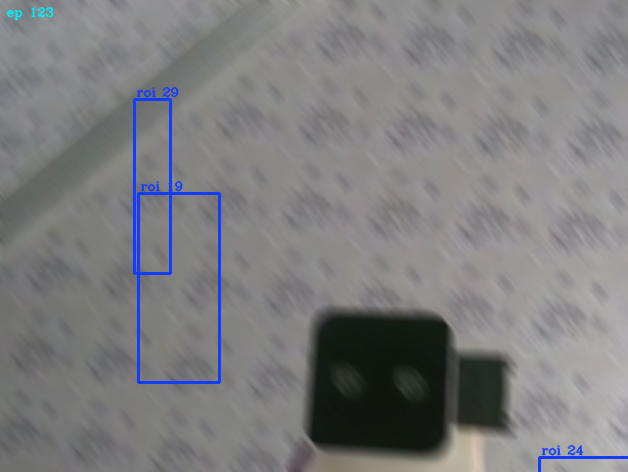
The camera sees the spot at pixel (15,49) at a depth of five hundred ninety-six millimetres.
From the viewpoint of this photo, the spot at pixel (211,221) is seven hundred fifty-six millimetres away.
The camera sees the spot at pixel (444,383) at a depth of two hundred six millimetres.
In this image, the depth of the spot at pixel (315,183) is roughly seven hundred forty-one millimetres.
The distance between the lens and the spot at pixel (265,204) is seven hundred forty-eight millimetres.
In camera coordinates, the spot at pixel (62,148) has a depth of seven hundred fifty-eight millimetres.
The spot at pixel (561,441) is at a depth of six hundred seventy-one millimetres.
